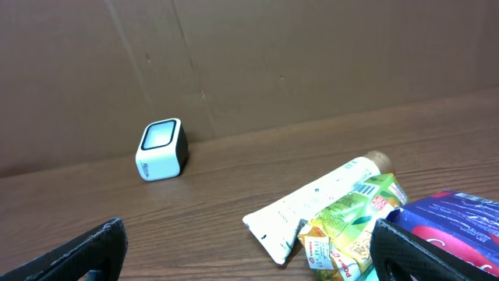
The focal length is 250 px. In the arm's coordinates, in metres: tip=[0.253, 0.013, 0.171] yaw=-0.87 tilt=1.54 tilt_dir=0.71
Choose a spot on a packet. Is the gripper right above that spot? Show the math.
Packet: pixel (335, 234)
Where the gripper would land: below the picture
Gap right in the picture ≈ 0.058 m
Gap up in the picture ≈ 0.118 m
Picture right, in the arm's axes = (cos(yaw), sin(yaw)) = (cos(-0.87), sin(-0.87)) = (0.645, -0.764)
Picture up, in the arm's axes = (-sin(yaw), cos(yaw)) = (0.764, 0.645)
Move = gap right × picture right + gap up × picture up = 0.058 × (0.645, -0.764) + 0.118 × (0.764, 0.645) = (0.128, 0.032) m
New position = tip + move = (0.253, 0.013) + (0.128, 0.032) = (0.381, 0.045) m
Distance to move = √(0.128² + 0.032²) = 0.132 m
Lined up (within 0.02 m)? 0.132 ≥ 0.02, so no
